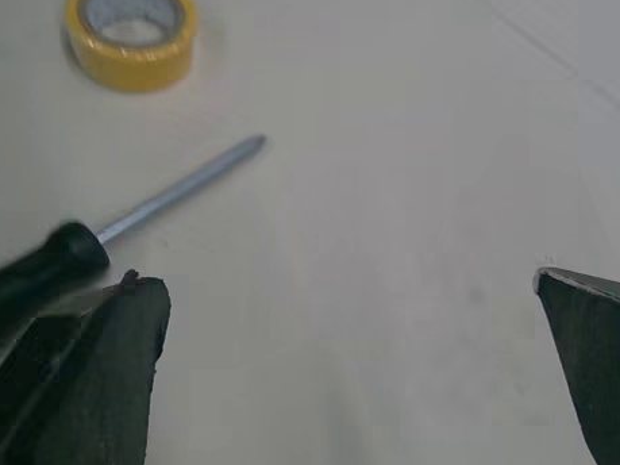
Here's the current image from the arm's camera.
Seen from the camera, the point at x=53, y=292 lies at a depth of 15.6 cm.
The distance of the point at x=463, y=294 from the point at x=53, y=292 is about 13.5 cm.
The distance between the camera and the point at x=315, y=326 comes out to 17.3 cm.
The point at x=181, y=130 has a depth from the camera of 19.0 cm.
